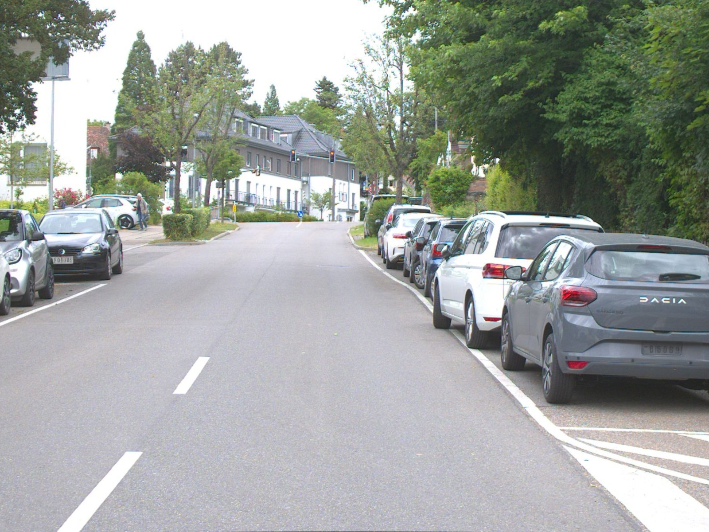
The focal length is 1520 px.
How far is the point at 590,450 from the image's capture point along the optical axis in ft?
36.5

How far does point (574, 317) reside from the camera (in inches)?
514

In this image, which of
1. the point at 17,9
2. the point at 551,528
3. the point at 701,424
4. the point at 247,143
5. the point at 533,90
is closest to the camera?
the point at 551,528

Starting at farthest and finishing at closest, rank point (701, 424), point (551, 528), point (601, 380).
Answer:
1. point (601, 380)
2. point (701, 424)
3. point (551, 528)

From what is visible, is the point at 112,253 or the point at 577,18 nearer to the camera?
the point at 577,18

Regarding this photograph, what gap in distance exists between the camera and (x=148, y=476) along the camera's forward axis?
942 cm

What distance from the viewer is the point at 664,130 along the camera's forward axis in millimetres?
23091

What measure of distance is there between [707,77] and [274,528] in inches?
566

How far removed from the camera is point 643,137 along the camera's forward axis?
2639 centimetres

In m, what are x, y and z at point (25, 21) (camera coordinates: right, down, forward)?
(-5.40, -3.99, 24.86)

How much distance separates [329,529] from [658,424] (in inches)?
200

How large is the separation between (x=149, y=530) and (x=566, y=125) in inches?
986

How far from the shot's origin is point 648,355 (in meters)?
13.0

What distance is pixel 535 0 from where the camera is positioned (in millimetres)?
28723

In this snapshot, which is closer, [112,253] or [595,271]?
[595,271]

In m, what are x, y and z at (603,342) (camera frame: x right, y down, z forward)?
(2.12, 0.65, 12.94)

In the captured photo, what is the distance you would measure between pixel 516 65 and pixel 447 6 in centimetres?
199

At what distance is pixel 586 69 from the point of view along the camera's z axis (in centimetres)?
3000

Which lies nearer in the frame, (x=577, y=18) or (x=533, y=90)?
(x=577, y=18)

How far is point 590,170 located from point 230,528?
27.2 m

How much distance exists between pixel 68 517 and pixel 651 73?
51.7ft

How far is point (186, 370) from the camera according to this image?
15.1 m

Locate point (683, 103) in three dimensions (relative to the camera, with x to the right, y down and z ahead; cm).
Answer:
(463, -228, 2144)
